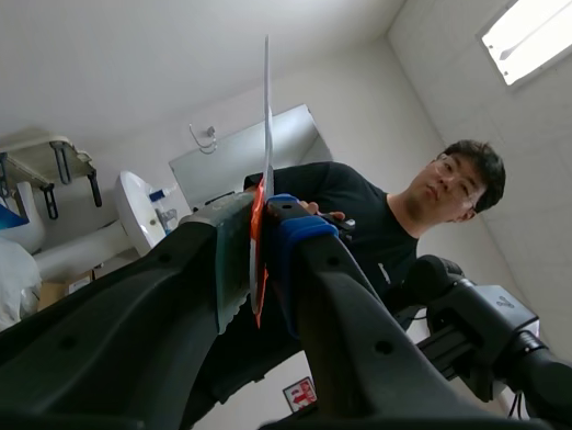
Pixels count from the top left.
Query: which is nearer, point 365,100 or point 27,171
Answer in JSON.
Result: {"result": "point 27,171"}
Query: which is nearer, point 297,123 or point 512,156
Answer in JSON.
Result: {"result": "point 512,156"}
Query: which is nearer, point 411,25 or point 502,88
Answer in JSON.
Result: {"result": "point 502,88"}
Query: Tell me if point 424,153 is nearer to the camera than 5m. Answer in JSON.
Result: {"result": true}
